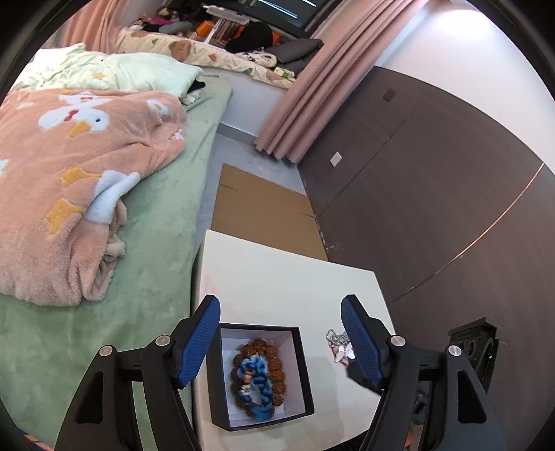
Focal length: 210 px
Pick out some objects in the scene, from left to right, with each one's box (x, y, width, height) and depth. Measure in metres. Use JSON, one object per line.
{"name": "black open box", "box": [206, 323, 108, 108], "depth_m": 0.238}
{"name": "brown cardboard sheet", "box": [211, 164, 116, 97], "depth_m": 1.161}
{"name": "brown bead bracelet", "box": [231, 338, 55, 77], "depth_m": 0.246}
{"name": "blue braided bracelet", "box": [236, 355, 38, 67], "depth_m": 0.213}
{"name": "silver chain keychain", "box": [326, 329, 29, 36], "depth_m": 0.337}

